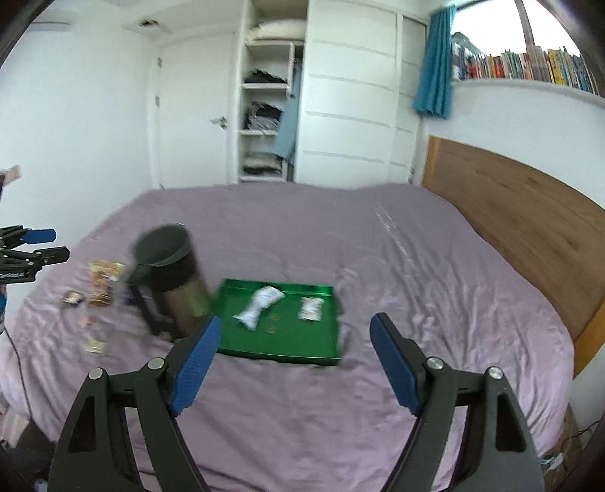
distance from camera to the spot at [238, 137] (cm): 159.7
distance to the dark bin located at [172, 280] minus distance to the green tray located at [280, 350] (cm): -8.8
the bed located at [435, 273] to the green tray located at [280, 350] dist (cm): 51.1
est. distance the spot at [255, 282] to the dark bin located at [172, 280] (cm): 26.5
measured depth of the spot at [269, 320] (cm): 56.1
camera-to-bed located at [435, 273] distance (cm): 62.9
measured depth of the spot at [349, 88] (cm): 133.8
